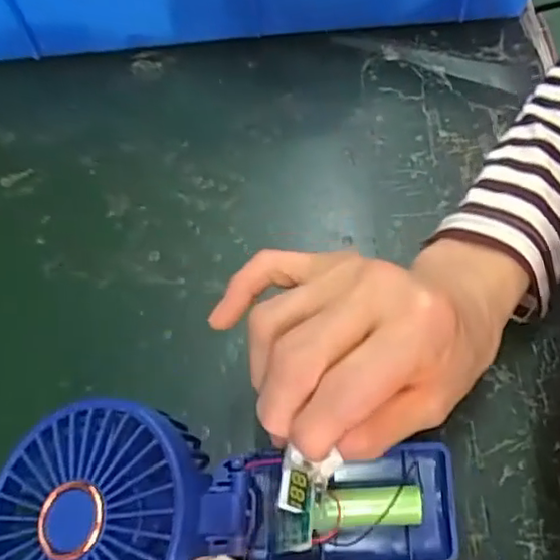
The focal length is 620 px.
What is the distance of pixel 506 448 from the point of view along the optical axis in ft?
1.005

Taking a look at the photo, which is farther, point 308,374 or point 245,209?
point 245,209

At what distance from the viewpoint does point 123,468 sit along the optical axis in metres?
0.256

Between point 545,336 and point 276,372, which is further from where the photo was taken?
point 545,336

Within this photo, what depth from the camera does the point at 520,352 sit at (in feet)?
1.077

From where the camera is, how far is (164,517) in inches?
9.68

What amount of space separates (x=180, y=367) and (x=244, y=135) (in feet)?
0.524

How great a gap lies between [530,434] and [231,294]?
17.2 cm

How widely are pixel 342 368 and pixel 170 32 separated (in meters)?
0.308

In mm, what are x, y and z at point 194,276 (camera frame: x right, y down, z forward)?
(-47, -3, 363)

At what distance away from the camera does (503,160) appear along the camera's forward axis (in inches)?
12.00

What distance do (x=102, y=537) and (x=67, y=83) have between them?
0.307 m

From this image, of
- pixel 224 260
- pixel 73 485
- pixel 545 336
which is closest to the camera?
pixel 73 485

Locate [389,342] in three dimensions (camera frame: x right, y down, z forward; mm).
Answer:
(39, 22, 220)

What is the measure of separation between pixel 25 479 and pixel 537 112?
0.292m

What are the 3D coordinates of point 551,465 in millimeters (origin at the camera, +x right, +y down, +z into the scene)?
(135, 92, 301)

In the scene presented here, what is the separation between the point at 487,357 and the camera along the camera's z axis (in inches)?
9.97

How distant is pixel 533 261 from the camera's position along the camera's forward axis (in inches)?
11.06

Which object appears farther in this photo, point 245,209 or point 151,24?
point 151,24

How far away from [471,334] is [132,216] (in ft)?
0.745

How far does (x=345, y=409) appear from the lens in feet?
0.724

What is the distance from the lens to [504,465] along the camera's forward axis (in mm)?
303

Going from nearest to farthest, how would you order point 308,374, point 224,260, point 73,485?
point 308,374
point 73,485
point 224,260
